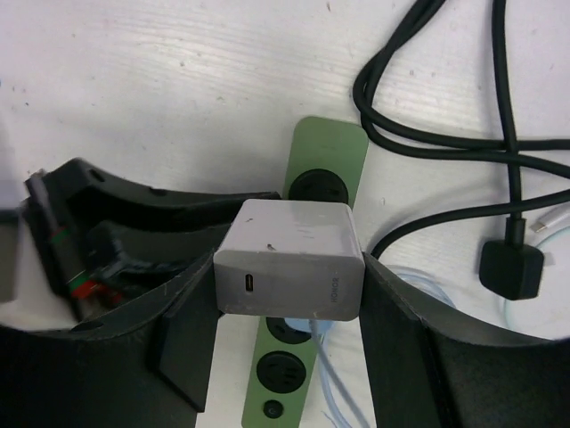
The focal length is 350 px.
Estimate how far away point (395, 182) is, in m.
0.241
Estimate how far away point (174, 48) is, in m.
0.228
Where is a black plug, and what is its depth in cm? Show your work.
Location: (511, 265)
Opposite edges: (505, 298), (519, 219)
Apparent size = √((519 − 505)² + (298 − 219)²) = 80 px
True size ≈ 5.2 cm
Depth = focal length × true size / apparent size = 350 × 5.2 / 80 = 22.8 cm
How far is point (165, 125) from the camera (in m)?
0.242
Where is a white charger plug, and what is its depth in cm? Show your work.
Location: (289, 262)
Opposite edges: (215, 254), (363, 263)
Apparent size = √((363 − 215)² + (263 − 254)²) = 148 px
True size ≈ 5.4 cm
Depth = focal length × true size / apparent size = 350 × 5.4 / 148 = 12.8 cm
